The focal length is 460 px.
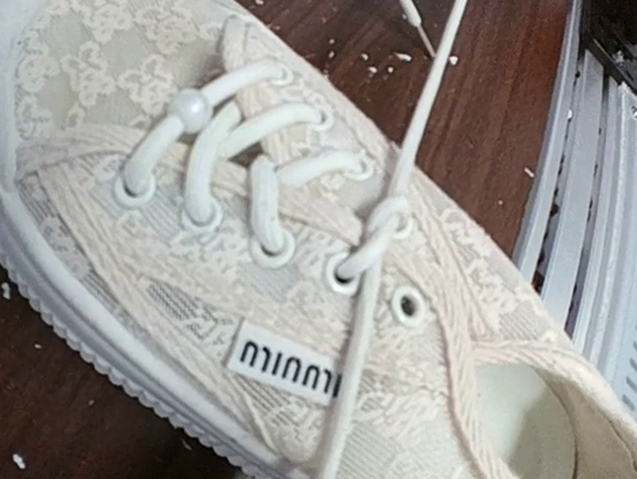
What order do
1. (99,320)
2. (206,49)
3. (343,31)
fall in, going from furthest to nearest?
(343,31)
(206,49)
(99,320)

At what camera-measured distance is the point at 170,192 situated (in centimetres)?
8.7

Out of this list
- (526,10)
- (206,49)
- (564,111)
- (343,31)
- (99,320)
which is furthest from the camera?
(526,10)

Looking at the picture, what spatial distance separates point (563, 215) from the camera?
0.722 ft

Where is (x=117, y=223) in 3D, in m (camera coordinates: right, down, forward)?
(-0.040, -0.004, 0.084)

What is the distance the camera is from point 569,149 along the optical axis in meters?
0.240

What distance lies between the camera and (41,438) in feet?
0.347

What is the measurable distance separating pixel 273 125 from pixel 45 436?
0.106 metres

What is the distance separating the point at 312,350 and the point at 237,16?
9.2 cm

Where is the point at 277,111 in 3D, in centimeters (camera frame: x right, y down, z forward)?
(-0.9, -2.9, 10.0)

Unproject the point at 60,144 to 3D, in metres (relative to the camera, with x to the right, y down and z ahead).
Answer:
(-0.055, -0.021, 0.086)

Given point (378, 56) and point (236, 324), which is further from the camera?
point (378, 56)

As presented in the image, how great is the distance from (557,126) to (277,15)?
172 mm

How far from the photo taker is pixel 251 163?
0.092 meters

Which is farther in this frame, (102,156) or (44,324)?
(44,324)

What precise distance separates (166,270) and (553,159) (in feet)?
0.732

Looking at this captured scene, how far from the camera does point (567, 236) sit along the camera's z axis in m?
0.216

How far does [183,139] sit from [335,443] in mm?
68

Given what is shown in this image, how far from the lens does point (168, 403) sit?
0.092 meters

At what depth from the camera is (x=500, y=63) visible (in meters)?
0.236

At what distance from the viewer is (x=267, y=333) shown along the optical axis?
0.084m

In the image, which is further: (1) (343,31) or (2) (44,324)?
(1) (343,31)
